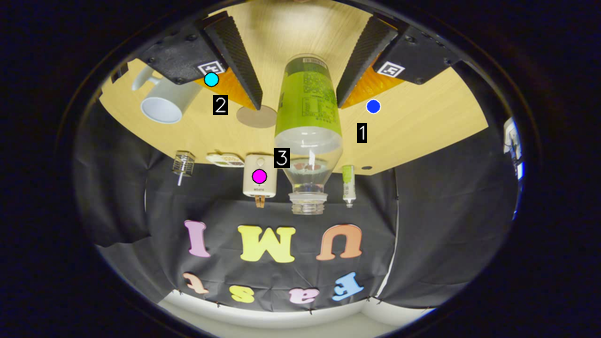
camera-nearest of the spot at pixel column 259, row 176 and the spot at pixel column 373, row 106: The spot at pixel column 373, row 106.
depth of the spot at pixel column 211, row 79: 0.077 m.
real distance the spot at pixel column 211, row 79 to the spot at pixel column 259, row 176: 0.463 m.
